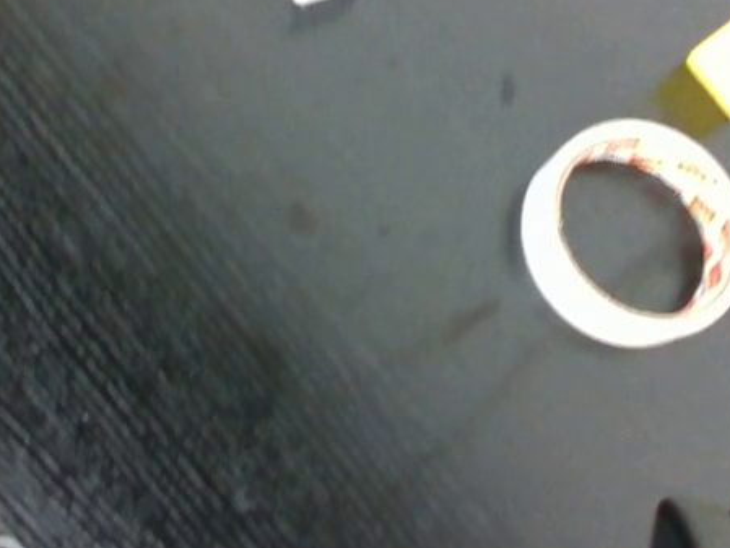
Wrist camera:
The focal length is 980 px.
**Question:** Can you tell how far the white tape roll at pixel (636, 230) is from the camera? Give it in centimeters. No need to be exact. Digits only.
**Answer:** 43

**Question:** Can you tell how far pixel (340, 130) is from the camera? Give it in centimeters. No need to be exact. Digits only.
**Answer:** 41

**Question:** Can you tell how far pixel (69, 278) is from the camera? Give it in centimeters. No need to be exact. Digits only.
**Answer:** 36

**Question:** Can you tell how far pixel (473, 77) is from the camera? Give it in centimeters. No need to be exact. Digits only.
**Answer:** 43

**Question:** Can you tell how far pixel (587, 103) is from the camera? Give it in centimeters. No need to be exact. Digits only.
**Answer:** 45

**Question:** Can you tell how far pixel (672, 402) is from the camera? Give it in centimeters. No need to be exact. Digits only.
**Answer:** 42

